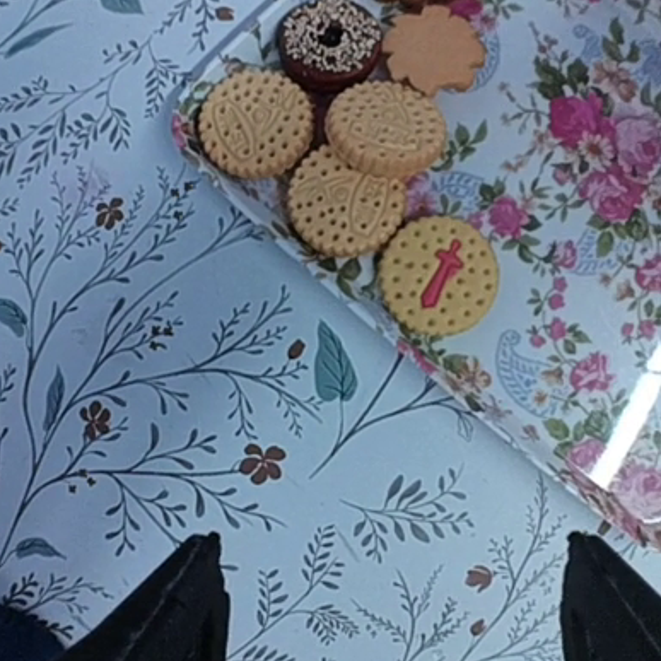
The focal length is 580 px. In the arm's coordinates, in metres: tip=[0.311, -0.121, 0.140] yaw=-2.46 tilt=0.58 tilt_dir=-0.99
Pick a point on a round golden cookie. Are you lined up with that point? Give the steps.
Round golden cookie: at (438, 272)
Spot straight below the gripper: (372, 444)
Gap right in the image ~ 0.026 m
Gap up in the image ~ 0.069 m
Image right, in the arm's axes = (cos(yaw), sin(yaw)) = (cos(-2.46), sin(-2.46)) = (-0.777, -0.630)
Image up, in the arm's axes = (-sin(yaw), cos(yaw)) = (0.630, -0.777)
Move = gap right * image right + gap up * image up = 0.026 * (-0.777, -0.630) + 0.069 * (0.630, -0.777) = (0.023, -0.070) m
Target = tip + move = (0.311, -0.121) + (0.023, -0.070) = (0.334, -0.191) m
Length of the move = sqrt(0.023**2 + (-0.070)**2) = 0.074 m
Lined up (within 0.02 m)? 0.074 >= 0.02, so no
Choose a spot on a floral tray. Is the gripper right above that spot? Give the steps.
Floral tray: at (608, 144)
Spot straight below the gripper: (372, 444)
Gap right in the image ~ 0.107 m
Gap up in the image ~ 0.129 m
Image right, in the arm's axes = (cos(yaw), sin(yaw)) = (cos(-2.46), sin(-2.46)) = (-0.777, -0.630)
Image up, in the arm's axes = (-sin(yaw), cos(yaw)) = (0.630, -0.777)
Move = gap right * image right + gap up * image up = 0.107 * (-0.777, -0.630) + 0.129 * (0.630, -0.777) = (-0.002, -0.168) m
Target = tip + move = (0.311, -0.121) + (-0.002, -0.168) = (0.309, -0.289) m
Length of the move = sqrt((-0.002)**2 + (-0.168)**2) = 0.168 m
Lined up (within 0.02 m)? 0.168 >= 0.02, so no
